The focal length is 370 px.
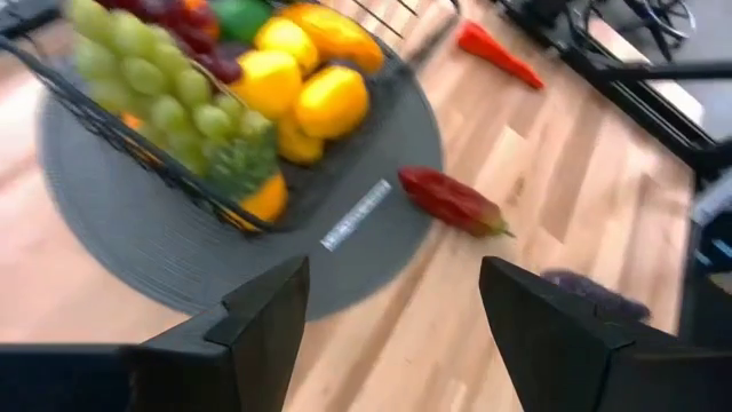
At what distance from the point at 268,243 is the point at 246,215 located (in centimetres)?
7.4

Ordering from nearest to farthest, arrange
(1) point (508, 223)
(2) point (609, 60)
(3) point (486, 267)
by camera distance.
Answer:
(3) point (486, 267) < (1) point (508, 223) < (2) point (609, 60)

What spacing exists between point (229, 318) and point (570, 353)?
0.06m

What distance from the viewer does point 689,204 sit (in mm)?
552

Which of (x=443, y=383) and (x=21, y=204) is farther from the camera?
(x=443, y=383)

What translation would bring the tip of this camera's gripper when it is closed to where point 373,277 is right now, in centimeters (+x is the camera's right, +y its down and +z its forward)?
(-0.5, 4.3, 23.0)

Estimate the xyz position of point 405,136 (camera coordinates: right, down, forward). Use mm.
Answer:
(41, -80, 410)

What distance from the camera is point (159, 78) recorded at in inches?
8.14

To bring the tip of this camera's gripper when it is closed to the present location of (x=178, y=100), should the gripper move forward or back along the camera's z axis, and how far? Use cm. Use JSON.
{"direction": "forward", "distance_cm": 10.5}

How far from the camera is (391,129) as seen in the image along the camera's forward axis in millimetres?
407

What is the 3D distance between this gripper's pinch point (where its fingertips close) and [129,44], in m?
0.20

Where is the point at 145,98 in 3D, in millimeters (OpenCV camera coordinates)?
(-125, -62, 206)

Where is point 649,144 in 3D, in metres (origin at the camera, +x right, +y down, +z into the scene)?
(0.439, -0.101, 0.574)

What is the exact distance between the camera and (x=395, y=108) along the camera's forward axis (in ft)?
1.38

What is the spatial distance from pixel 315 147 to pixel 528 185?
27.5cm

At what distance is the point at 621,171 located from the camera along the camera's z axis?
1.724 feet

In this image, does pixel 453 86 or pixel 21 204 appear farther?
pixel 453 86

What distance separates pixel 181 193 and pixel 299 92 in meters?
0.13

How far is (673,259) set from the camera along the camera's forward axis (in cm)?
49.5

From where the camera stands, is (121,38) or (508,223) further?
(508,223)

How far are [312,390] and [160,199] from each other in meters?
0.20

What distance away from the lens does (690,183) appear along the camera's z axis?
574 mm

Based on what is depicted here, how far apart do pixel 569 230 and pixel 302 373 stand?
34.9 centimetres

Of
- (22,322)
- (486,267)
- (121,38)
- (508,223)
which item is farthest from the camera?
(508,223)

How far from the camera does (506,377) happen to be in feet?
1.15

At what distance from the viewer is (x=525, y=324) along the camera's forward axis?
0.08m

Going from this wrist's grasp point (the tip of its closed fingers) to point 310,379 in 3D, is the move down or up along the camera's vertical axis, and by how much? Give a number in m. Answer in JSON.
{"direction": "down", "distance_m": 0.116}
